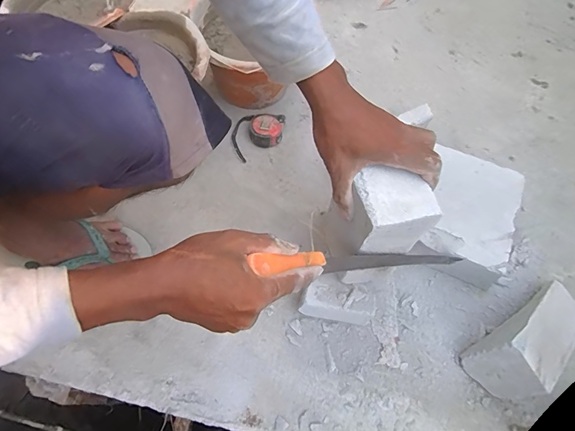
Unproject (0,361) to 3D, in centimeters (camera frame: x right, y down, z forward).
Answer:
(-20.8, 10.6, 24.7)

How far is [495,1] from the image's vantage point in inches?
39.85

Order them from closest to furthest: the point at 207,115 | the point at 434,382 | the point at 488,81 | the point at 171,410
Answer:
the point at 207,115 → the point at 171,410 → the point at 434,382 → the point at 488,81

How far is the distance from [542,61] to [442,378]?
804 mm

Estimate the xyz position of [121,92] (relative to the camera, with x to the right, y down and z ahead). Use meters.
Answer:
(-0.126, -0.093, 0.265)

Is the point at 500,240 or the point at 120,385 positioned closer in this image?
the point at 120,385

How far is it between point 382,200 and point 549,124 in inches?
25.77

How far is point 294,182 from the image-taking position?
707mm

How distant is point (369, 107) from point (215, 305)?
25.3 cm

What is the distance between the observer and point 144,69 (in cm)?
27.1

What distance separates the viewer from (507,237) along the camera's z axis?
0.604 m

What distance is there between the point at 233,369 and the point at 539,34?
107.6cm

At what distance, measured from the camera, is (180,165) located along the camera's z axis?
31.6 cm

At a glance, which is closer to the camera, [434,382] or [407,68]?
[434,382]

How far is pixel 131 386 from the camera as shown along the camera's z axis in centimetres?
52.4

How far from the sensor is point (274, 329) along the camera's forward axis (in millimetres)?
583

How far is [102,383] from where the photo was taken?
0.524 metres

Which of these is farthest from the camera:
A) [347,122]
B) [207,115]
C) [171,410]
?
[171,410]

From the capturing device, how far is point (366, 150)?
378mm

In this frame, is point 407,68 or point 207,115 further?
point 407,68

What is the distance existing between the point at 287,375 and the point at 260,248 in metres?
0.317

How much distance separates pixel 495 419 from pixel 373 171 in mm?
427

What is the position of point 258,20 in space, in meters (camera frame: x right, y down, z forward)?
(-0.028, -0.179, 0.334)
